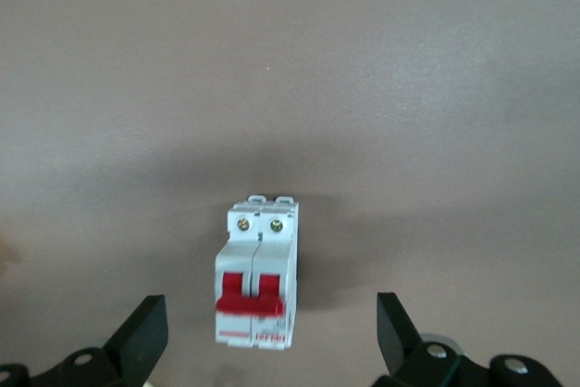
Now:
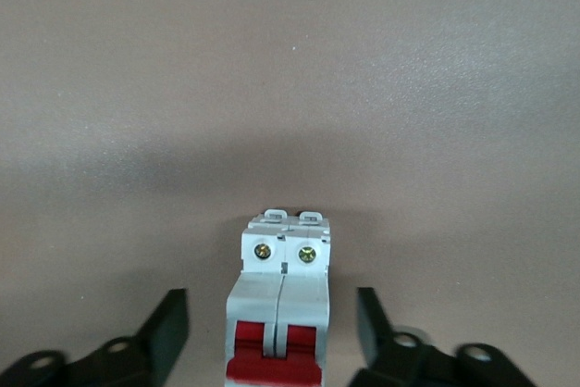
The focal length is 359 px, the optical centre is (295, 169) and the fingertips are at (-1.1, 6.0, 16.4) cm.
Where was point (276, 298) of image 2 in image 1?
[251, 255]
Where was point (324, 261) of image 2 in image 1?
[289, 231]
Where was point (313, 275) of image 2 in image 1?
[281, 241]
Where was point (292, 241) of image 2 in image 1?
[265, 216]
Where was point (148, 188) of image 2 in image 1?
[156, 181]
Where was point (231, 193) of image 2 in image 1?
[222, 183]
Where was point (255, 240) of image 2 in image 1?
[238, 216]
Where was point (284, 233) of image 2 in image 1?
[260, 211]
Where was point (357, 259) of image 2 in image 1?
[322, 233]
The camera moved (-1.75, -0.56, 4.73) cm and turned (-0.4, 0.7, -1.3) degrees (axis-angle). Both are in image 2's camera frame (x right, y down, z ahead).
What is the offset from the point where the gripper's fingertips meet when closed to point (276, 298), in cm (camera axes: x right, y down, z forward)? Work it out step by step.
Match in image 1: (251, 255)
Lens distortion: small
Without the rotation = (251, 255) rotated by (0.4, -0.7, 1.3) degrees = (245, 251)
Disparity in y = 251 - 298 = -47 px
Pixels from centre = 251 - 169 = 82 px
Depth = (focal length × move down - pixels from centre × move ahead) / disparity = (359 × (-0.56) - 82 × 4.73) / (-47) = (-201.04 - 387.86) / (-47) = -588.9 / (-47) = 12.5 cm
Right of the camera = (x - centre x) × depth / focal length = (276 - 295) × 12.5 / 359 = -0.7 cm
Down from the camera = (y - centre y) × depth / focal length = (298 - 169) × 12.5 / 359 = 4.5 cm
From the fingertips = (right, down, depth) - fingertips = (-0.7, 4.5, 12.5) - (-1.1, 6.0, 16.4) = (0.4, -1.5, -3.9) cm
Would the fingertips close on that exact spot? no
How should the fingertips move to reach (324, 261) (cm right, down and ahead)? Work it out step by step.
Match in image 1: (289, 231)
Lens distortion: small
Without the rotation = (289, 231) rotated by (0.4, -0.7, 1.3) degrees = (283, 228)
Disparity in x = 283 - 324 = -41 px
Pixels from centre = 283 - 295 = -12 px
Depth = (focal length × move right - pixels from centre × move ahead) / disparity = (359 × (-1.75) - (-12) × 4.73) / (-41) = (-628.25 - (-56.76)) / (-41) = -571.49 / (-41) = 13.9 cm
Right of the camera = (x - centre x) × depth / focal length = (324 - 295) × 13.9 / 359 = 1.1 cm
Down from the camera = (y - centre y) × depth / focal length = (261 - 169) × 13.9 / 359 = 3.6 cm
From the fingertips = (right, down, depth) - fingertips = (1.1, 3.6, 13.9) - (-1.1, 6.0, 16.4) = (2.2, -2.4, -2.5) cm
Would the fingertips close on that exact spot? no
